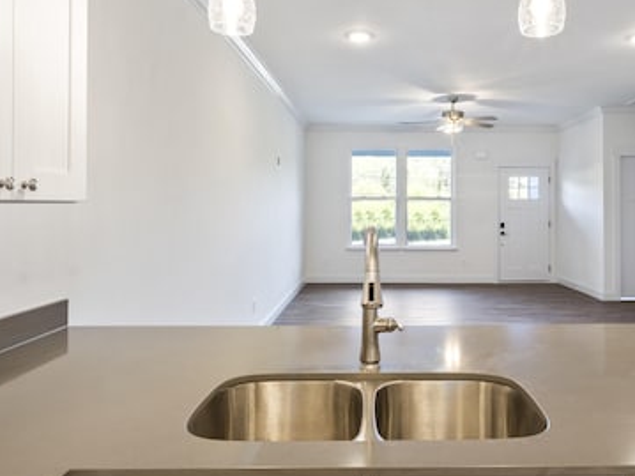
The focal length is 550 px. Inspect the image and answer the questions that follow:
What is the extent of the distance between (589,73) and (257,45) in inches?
127

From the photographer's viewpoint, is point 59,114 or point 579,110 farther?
point 579,110

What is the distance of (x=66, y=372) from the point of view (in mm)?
1462

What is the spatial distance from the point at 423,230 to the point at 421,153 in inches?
49.8

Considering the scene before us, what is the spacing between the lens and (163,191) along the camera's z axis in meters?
2.92

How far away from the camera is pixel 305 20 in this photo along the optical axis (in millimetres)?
3768

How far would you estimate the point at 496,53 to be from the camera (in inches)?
177

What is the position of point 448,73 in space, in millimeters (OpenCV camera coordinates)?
(1296, -1625, 5166)

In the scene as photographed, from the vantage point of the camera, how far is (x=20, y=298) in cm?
178

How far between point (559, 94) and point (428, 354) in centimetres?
553

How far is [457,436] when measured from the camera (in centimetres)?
137

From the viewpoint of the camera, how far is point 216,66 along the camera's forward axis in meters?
3.78

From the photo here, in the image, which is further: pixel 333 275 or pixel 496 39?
pixel 333 275

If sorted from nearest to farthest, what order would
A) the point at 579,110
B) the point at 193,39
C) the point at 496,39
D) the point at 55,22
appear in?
the point at 55,22, the point at 193,39, the point at 496,39, the point at 579,110

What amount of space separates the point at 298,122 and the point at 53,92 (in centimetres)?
673

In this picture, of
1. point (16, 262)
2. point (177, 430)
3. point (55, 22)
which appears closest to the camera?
point (177, 430)

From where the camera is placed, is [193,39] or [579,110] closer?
[193,39]

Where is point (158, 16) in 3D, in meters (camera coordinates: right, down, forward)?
(-0.79, -1.12, 2.80)

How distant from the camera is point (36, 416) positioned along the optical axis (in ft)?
3.83

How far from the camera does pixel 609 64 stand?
4.69 meters

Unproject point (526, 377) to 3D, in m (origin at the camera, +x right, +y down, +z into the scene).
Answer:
(0.51, 0.34, 1.30)

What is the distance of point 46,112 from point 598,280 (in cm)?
725

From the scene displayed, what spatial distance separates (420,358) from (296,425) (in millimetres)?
369
